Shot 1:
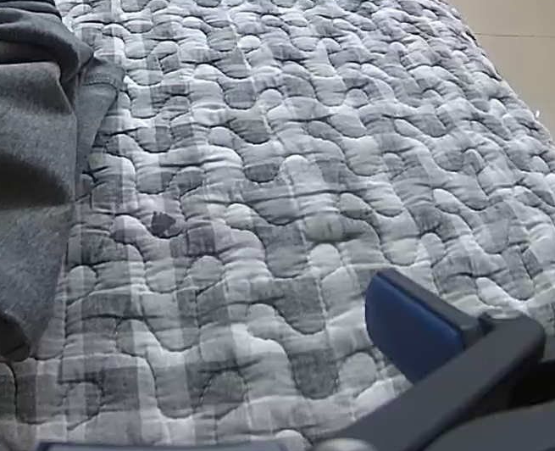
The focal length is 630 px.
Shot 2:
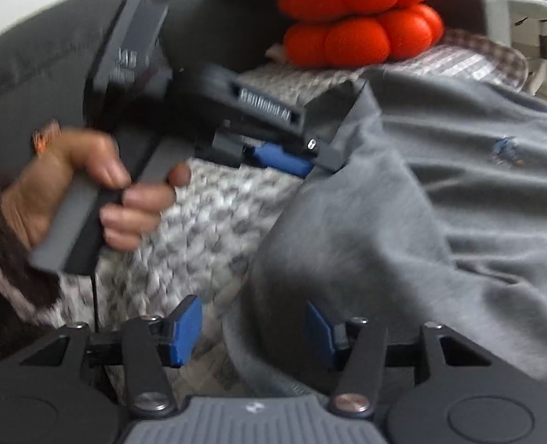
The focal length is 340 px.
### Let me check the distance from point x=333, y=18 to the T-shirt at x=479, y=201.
Approx. 21.1 in.

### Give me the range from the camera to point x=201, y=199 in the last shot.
Approx. 14.9 in.

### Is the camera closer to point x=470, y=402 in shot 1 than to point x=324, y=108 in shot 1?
Yes.

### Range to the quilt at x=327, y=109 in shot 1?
Approx. 12.1 in.

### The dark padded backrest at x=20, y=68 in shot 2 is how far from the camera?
Approx. 22.7 in.

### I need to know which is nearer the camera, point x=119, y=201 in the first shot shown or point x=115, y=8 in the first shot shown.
Point x=119, y=201 in the first shot shown.

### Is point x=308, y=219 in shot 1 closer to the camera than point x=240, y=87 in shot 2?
No.

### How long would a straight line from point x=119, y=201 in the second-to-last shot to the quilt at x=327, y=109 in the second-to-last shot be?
Approx. 4.5 in.

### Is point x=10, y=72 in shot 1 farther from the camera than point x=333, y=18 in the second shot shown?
No.

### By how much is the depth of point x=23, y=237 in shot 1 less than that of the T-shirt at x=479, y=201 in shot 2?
1.4 in.

